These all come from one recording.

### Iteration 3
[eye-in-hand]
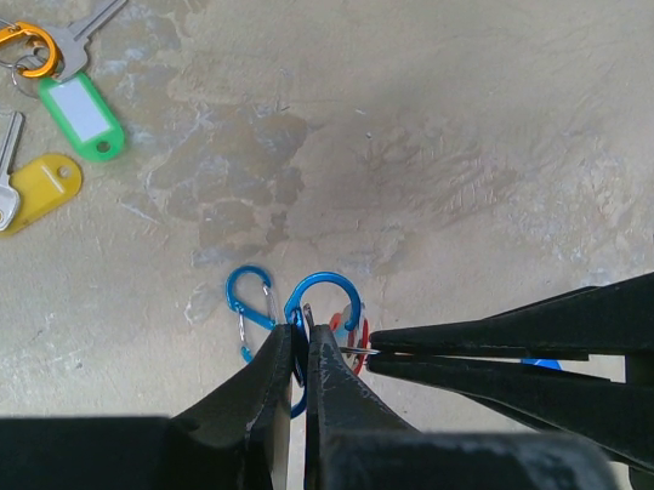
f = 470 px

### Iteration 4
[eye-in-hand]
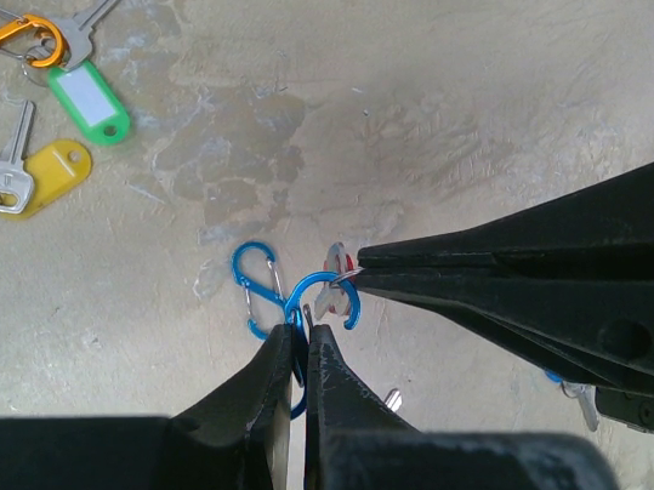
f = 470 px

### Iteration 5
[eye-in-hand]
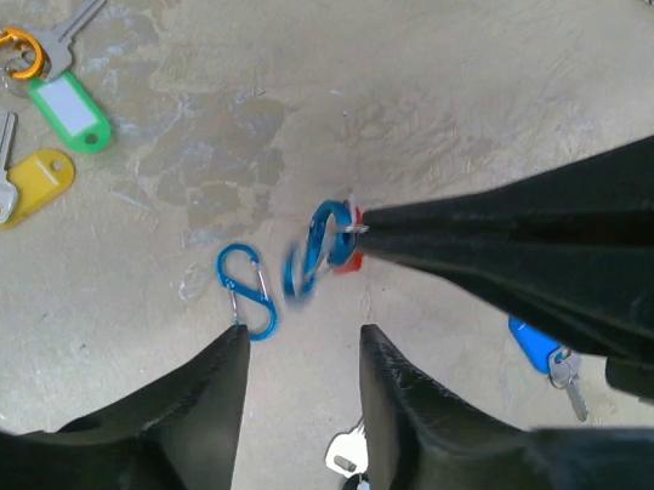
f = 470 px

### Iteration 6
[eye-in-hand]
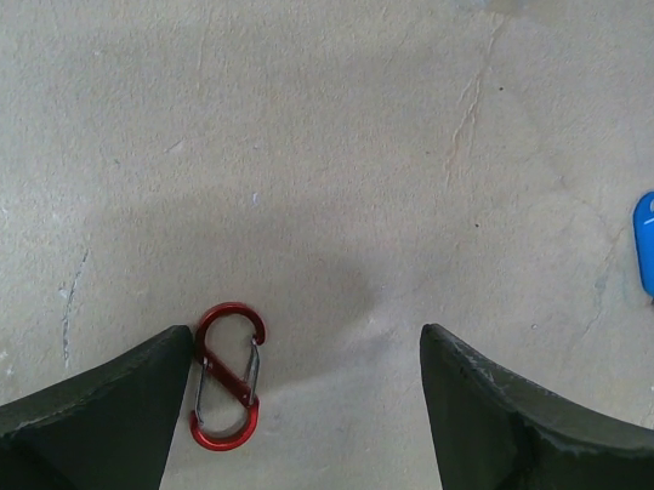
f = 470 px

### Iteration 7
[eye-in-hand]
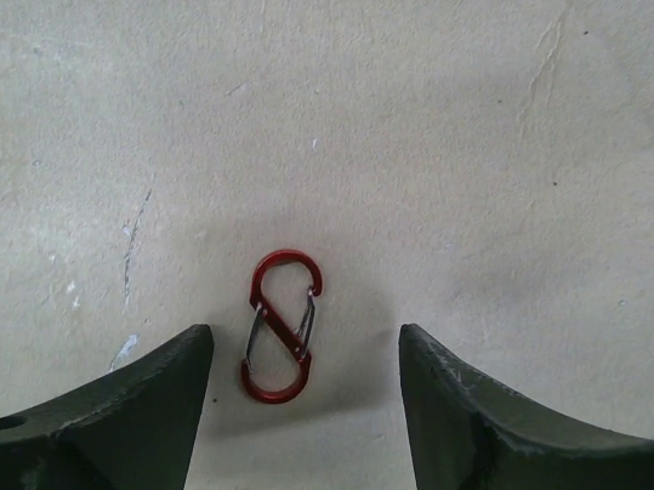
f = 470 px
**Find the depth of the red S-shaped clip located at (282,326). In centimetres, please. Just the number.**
15.4

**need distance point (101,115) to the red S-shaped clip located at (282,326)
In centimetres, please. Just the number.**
8.5

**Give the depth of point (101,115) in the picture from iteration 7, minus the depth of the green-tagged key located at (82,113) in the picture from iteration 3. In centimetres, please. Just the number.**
-7.0

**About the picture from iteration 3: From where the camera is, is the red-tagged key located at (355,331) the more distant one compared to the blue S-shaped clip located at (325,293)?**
Nope

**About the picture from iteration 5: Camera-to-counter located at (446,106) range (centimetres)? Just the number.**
28.1

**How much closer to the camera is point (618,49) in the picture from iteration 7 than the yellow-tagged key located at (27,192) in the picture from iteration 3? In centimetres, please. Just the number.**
4.8

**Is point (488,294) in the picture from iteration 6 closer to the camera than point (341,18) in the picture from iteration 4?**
Yep

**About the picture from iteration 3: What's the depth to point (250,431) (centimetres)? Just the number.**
6.7

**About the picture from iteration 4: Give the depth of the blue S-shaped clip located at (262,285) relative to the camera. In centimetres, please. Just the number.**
24.6

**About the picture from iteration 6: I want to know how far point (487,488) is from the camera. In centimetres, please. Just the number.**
8.6

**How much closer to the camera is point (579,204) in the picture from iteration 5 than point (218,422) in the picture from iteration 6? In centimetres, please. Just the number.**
6.1

